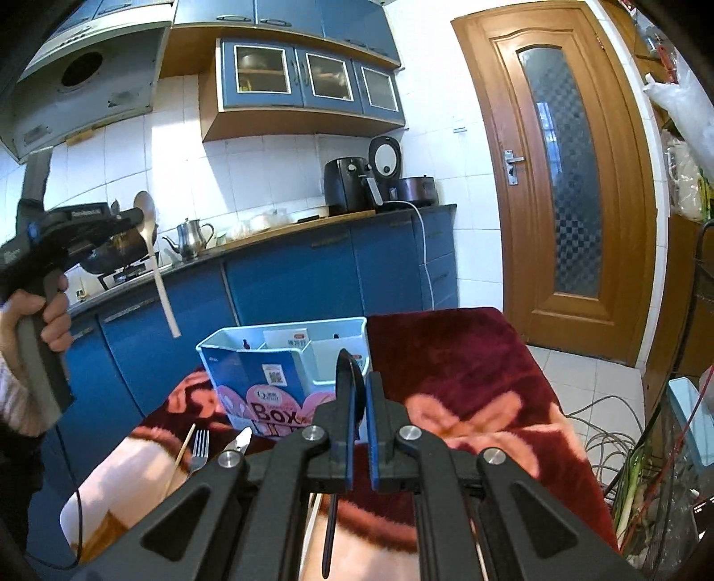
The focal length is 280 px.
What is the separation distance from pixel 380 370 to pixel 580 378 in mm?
1194

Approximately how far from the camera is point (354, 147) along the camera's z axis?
4.861 ft

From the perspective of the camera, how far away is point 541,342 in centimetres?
123.6

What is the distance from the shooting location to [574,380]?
0.954 metres

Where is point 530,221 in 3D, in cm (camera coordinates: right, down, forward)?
(83.8, -43.3, 108.8)

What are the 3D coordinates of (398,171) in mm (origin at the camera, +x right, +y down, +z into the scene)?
(246, -833, 1490)

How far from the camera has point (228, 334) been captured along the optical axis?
31.8cm

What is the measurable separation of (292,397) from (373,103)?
1.495 m

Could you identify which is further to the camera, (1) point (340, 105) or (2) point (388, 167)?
(2) point (388, 167)

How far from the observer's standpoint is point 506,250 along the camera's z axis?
4.067ft

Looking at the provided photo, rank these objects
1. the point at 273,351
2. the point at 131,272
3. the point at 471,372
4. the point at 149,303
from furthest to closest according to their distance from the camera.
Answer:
1. the point at 131,272
2. the point at 149,303
3. the point at 471,372
4. the point at 273,351

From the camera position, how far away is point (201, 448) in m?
0.256

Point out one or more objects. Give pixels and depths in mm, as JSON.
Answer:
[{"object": "floor", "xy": [576, 371], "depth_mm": 996}]

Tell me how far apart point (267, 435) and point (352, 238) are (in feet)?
2.605

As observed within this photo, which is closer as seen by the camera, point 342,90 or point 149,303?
point 149,303

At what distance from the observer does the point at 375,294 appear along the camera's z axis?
1.084m

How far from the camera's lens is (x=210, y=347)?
251mm

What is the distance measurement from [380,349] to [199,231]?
0.918m
